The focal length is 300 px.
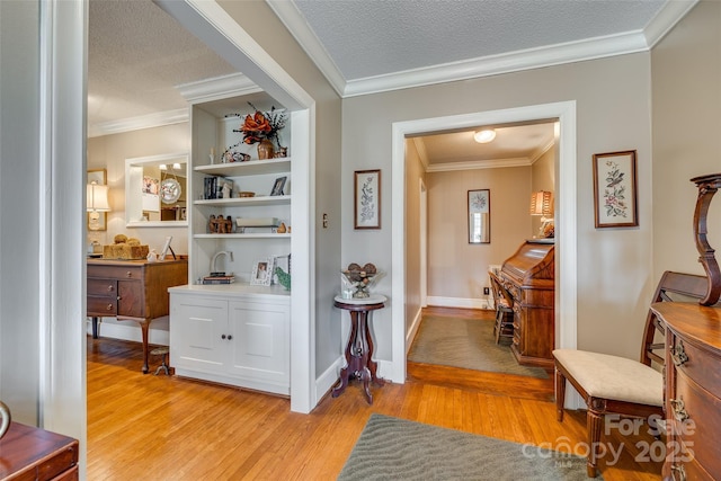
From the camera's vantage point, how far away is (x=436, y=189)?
5.28 metres

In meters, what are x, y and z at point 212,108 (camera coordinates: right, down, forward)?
(-1.37, -1.22, 2.75)

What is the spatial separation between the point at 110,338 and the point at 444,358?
374cm

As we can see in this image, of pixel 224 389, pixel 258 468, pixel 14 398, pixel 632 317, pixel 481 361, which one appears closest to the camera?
pixel 14 398

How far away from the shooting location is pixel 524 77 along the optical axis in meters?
2.14

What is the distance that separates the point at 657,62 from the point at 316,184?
230 cm

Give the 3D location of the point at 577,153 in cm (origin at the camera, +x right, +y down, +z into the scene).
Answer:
(149, -59, 203)

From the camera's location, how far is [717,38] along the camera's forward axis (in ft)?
4.73

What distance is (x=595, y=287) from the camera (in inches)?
79.0

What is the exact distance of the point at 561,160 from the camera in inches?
81.4

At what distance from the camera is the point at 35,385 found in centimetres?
72

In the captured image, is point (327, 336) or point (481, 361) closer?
point (327, 336)

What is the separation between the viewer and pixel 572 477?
57.3 inches

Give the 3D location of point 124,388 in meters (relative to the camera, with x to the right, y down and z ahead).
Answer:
(-1.85, 1.16, 2.33)

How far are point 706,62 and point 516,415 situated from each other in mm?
2233

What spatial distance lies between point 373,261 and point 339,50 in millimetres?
1580

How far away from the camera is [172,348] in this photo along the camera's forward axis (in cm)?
246

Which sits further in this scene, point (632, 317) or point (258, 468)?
point (632, 317)

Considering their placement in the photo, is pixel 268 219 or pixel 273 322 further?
pixel 268 219

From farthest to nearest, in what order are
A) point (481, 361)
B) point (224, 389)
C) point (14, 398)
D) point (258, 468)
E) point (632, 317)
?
1. point (481, 361)
2. point (224, 389)
3. point (632, 317)
4. point (258, 468)
5. point (14, 398)

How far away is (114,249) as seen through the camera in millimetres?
2834

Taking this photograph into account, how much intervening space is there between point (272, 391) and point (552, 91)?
9.78 ft

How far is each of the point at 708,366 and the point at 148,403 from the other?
289 cm
